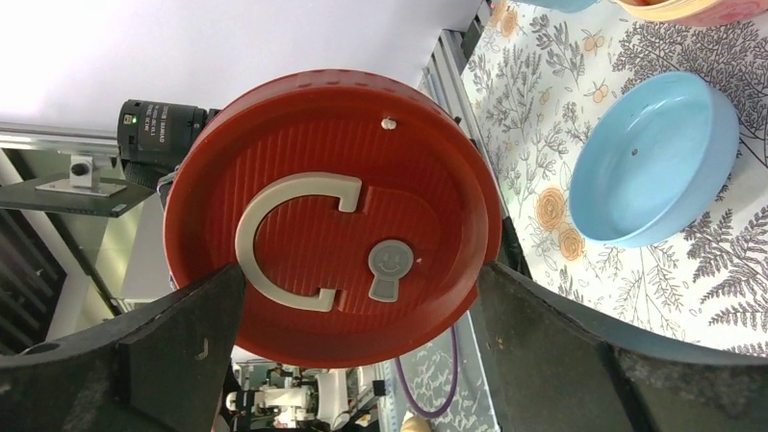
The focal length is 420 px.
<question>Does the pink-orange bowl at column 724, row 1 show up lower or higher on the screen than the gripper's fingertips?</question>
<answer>higher</answer>
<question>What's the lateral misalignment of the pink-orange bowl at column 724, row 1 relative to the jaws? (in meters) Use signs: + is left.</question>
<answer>-0.180</answer>
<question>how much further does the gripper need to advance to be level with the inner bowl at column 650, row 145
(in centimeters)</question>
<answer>13.3</answer>
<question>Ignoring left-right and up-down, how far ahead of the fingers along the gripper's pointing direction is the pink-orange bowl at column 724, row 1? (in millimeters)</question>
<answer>132</answer>
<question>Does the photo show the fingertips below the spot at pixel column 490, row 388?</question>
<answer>no</answer>
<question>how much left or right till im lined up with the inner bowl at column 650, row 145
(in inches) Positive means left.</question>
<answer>-7.6</answer>
